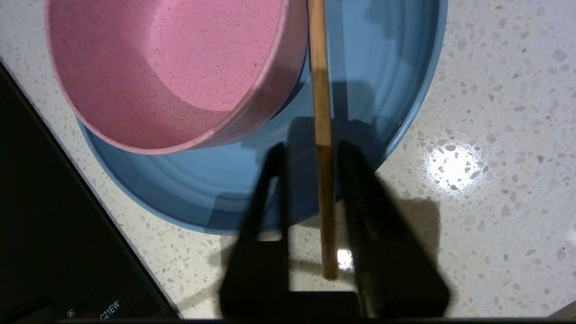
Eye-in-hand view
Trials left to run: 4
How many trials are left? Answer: 4 trials
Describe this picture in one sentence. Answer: A pink bowl and a thin wooden stick rest on a blue plate on a pale speckled surface, with a dark gripper reaching in from below and a black object at the left.
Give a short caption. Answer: Pink bowl and stick on blue plate
the flat round light-blue plate at [382, 89] vs the deep matte pink bowl at [171, 72], which is further away
Tell me briefly. Answer: Probably the deep matte pink bowl.
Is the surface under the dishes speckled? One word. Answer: Yes
Where along the depth axis is the spot at pixel [232, 187], counting from the camera? Tell me briefly. Answer: 16.7cm from the camera.
what depth is the spot at pixel [181, 98] at
Answer in a sentence. Answer: The camera is 17.0cm from the spot at pixel [181, 98].
